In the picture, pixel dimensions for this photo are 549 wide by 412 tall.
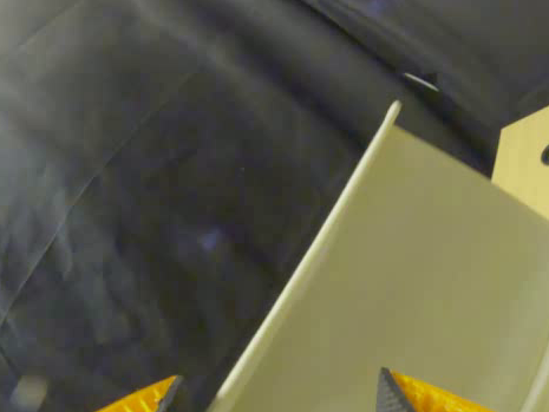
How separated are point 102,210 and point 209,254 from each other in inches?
8.66

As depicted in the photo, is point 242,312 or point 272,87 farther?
point 272,87

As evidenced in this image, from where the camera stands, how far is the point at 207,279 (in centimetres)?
67.4

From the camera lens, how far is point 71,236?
63.9 cm

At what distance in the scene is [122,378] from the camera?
1.964 ft

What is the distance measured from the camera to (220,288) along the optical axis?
0.675m

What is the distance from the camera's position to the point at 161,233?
67.5 cm

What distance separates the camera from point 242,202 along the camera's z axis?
0.720 m

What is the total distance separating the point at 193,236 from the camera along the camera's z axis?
68.6 cm

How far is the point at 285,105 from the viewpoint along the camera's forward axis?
2.548 ft

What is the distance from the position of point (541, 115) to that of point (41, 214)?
3.277 feet

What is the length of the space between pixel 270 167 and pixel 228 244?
191 millimetres

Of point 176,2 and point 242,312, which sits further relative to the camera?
point 176,2

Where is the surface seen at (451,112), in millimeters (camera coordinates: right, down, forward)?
(436, -272, 868)

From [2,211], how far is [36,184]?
0.094 meters

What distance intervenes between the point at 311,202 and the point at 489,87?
0.539 m

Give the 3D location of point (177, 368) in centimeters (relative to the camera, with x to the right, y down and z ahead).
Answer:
(-17.6, 33.3, 62.4)

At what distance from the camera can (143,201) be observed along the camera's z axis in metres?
0.681

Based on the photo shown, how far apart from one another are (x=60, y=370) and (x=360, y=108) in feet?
2.830

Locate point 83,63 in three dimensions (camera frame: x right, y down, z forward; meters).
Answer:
(-0.411, -0.360, 0.714)

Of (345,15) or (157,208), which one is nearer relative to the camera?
(157,208)
